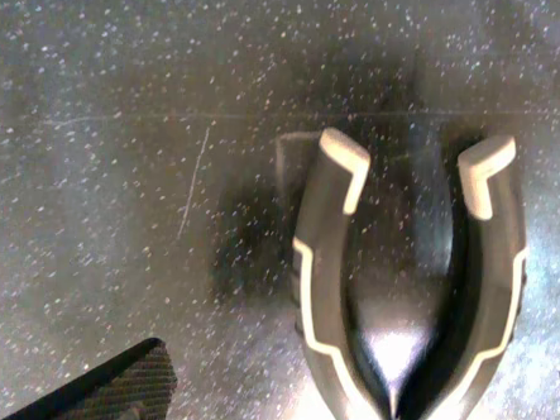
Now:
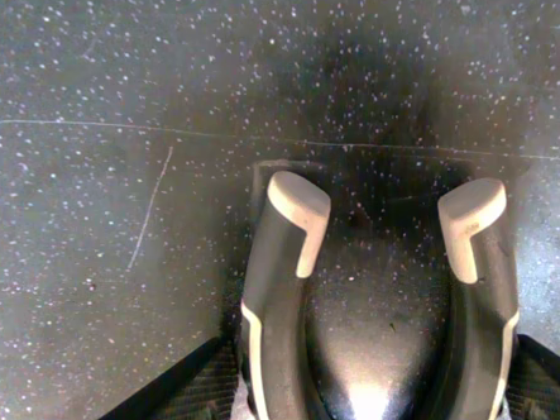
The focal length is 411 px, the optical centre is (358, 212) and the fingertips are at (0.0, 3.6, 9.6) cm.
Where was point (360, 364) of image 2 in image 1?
[377, 307]
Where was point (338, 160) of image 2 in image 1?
[345, 128]
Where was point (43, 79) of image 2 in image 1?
[104, 82]
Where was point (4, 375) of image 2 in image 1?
[83, 335]
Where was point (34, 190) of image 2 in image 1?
[101, 175]
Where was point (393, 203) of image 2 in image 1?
[394, 161]
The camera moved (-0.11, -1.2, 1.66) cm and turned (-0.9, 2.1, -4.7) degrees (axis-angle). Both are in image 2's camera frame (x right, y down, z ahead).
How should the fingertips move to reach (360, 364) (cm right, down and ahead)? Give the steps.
Same point in image 1: (377, 307)
Lens distortion: small
Corrected for the turn = (377, 307) rotated by (0.9, -2.1, 4.7) degrees = (354, 301)
Parallax in y = 301 - 364 = -63 px
Pixels from centre = 301 - 212 = 89 px
Depth = (focal length * move down - pixels from centre * move ahead) / parallax = (411 * (-1.2) - 89 * 1.66) / (-63) = (-493.2 - 147.74) / (-63) = -640.94 / (-63) = 10.2 cm
Right of the camera = (x - centre x) * depth / focal length = (360 - 358) * 10.2 / 411 = 0.0 cm
Down from the camera = (y - centre y) * depth / focal length = (364 - 212) * 10.2 / 411 = 3.8 cm
From the fingertips = (right, down, depth) - fingertips = (0.0, 3.8, 10.2) - (0.0, 3.6, 9.6) = (0.0, 0.2, 0.6) cm
If I closed now, would that point be between the fingertips? yes
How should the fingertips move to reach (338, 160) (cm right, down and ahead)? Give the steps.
Same point in image 1: (345, 128)
Lens distortion: small
Corrected for the turn = (345, 128) rotated by (0.9, -2.1, 4.7) degrees = (337, 120)
Parallax in y = 120 - 160 = -40 px
Pixels from centre = 120 - 212 = -92 px
Depth = (focal length * move down - pixels from centre * move ahead) / parallax = (411 * (-1.2) - (-92) * 1.66) / (-40) = (-493.2 - (-152.72)) / (-40) = -340.48 / (-40) = 8.5 cm
Right of the camera = (x - centre x) * depth / focal length = (338 - 358) * 8.5 / 411 = -0.4 cm
Down from the camera = (y - centre y) * depth / focal length = (160 - 212) * 8.5 / 411 = -1.1 cm
From the fingertips = (right, down, depth) - fingertips = (-0.4, -1.1, 8.5) - (0.0, 3.6, 9.6) = (-0.4, -4.7, -1.1) cm
If I closed now, would that point be between the fingertips? no
